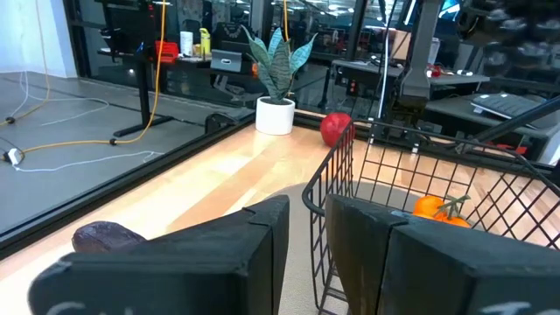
[INFO] point (148, 123) z distance from camera: 2.919 m
[INFO] point (21, 202) z distance from camera: 1.675 m
[INFO] point (315, 259) z distance from camera: 0.317 m
